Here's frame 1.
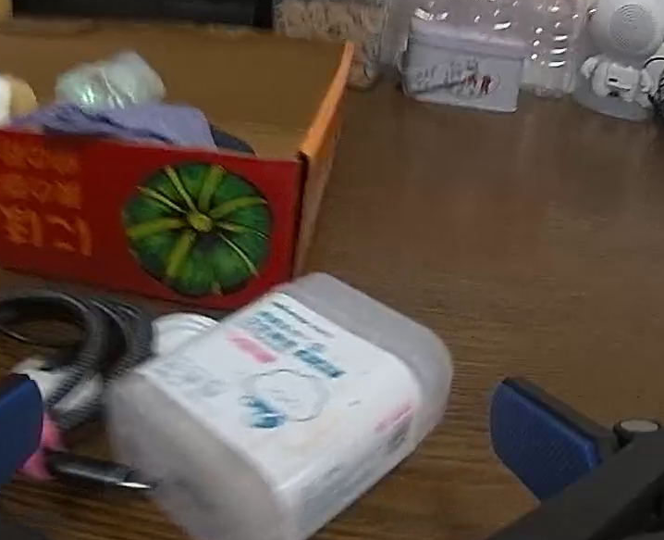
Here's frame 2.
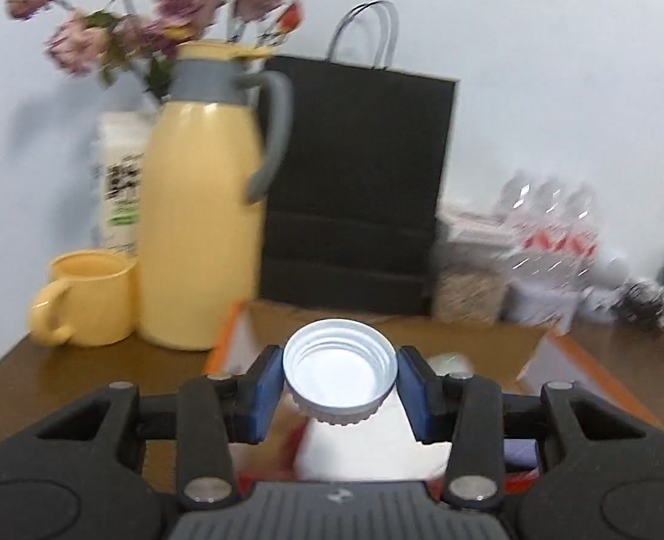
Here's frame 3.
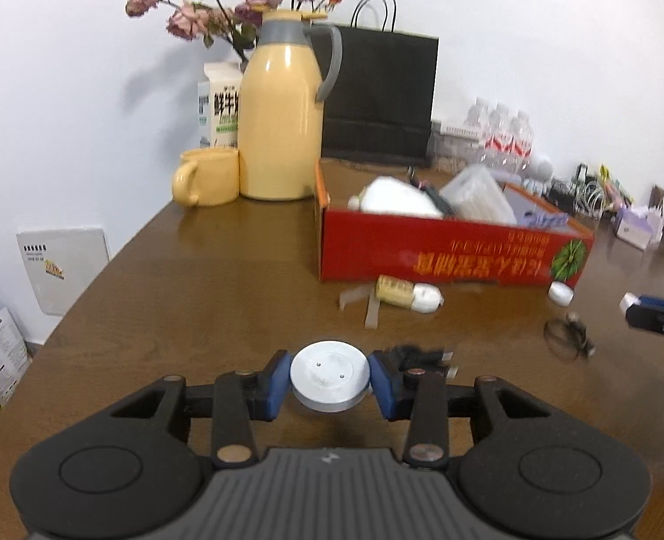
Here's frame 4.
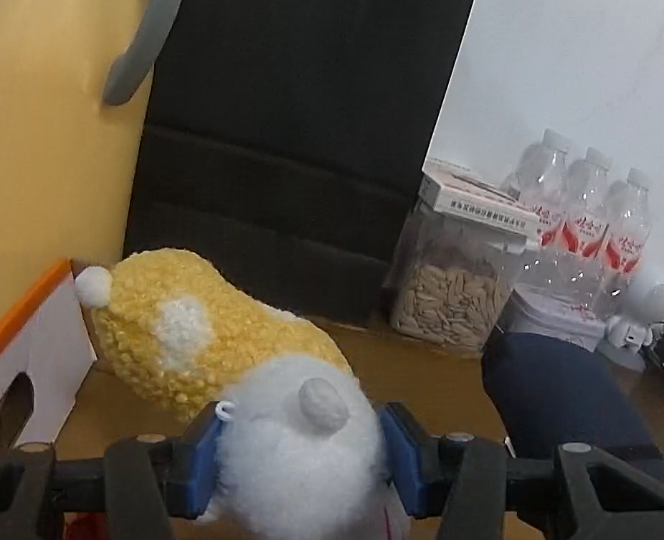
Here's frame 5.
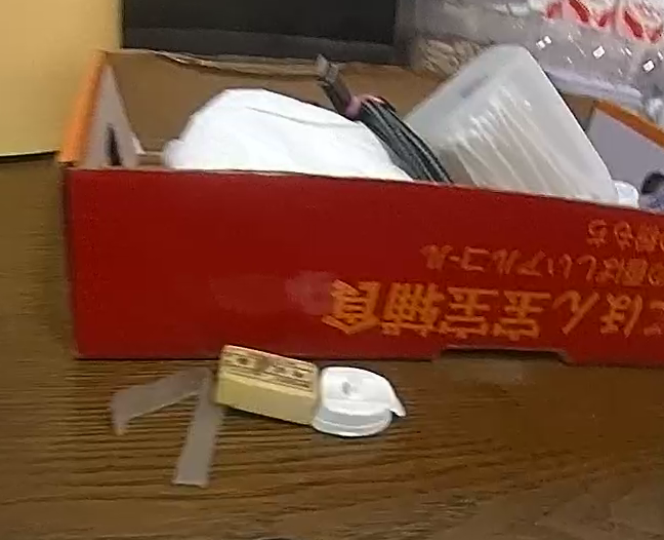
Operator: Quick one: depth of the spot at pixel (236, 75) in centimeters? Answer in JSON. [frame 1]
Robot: {"value_cm": 45.0}
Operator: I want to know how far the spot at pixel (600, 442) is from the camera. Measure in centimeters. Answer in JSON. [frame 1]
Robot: {"value_cm": 9.7}
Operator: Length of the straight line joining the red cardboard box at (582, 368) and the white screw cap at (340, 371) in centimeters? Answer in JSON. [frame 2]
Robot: {"value_cm": 33.3}
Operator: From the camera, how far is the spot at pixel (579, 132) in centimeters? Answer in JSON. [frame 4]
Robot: {"value_cm": 56.3}
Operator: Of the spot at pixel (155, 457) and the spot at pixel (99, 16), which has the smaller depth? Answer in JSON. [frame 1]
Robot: {"value": "spot at pixel (155, 457)"}
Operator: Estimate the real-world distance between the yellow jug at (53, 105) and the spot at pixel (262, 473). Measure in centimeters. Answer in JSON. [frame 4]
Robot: {"value_cm": 25.6}
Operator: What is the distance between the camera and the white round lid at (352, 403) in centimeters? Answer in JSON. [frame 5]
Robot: {"value_cm": 23.7}
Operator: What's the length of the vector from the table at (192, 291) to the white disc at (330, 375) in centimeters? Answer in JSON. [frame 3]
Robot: {"value_cm": 18.9}
